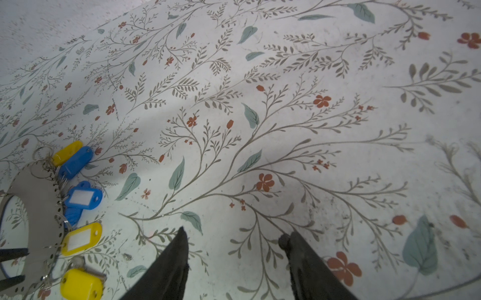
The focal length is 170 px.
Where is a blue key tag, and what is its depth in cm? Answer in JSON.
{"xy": [71, 168], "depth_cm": 21.2}
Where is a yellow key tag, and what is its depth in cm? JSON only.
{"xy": [81, 239], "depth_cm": 17.8}
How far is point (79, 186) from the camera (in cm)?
20.3
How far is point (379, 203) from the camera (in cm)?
12.1
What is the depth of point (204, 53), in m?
0.231
